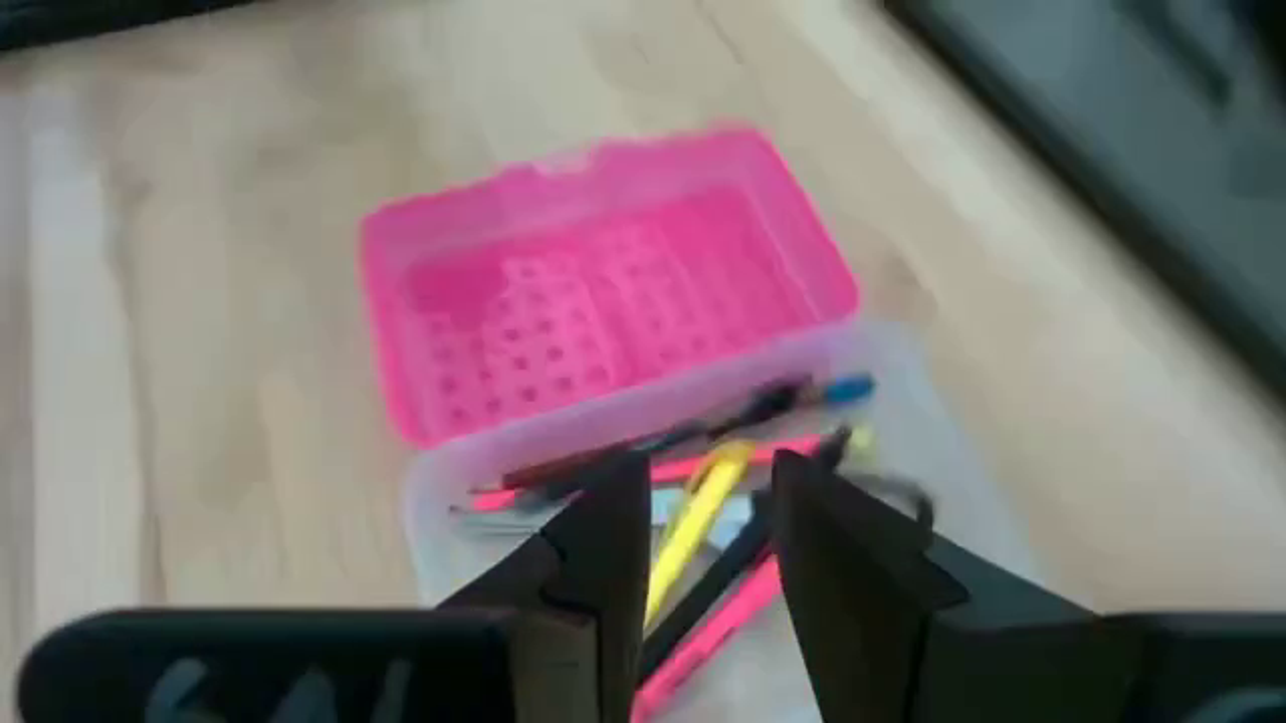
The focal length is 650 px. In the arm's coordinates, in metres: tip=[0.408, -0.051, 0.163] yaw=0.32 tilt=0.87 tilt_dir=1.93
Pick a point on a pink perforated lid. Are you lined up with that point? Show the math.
Pink perforated lid: pixel (603, 302)
Spot straight below the gripper: (689, 610)
Gap right in the image ≈ -0.037 m
Gap up in the image ≈ 0.139 m
Image right, in the arm's axes = (cos(yaw), sin(yaw)) = (cos(0.32), sin(0.32)) = (0.949, 0.315)
Image up, in the arm's axes = (-sin(yaw), cos(yaw)) = (-0.315, 0.949)
Move = gap right × image right + gap up × image up = -0.037 × (0.949, 0.315) + 0.139 × (-0.315, 0.949) = (-0.079, 0.120) m
New position = tip + move = (0.408, -0.051) + (-0.079, 0.120) = (0.329, 0.069) m
Length of the move = √((-0.079)² + 0.120²) = 0.144 m
Lined up (within 0.02 m)? 0.144 ≥ 0.02, so no
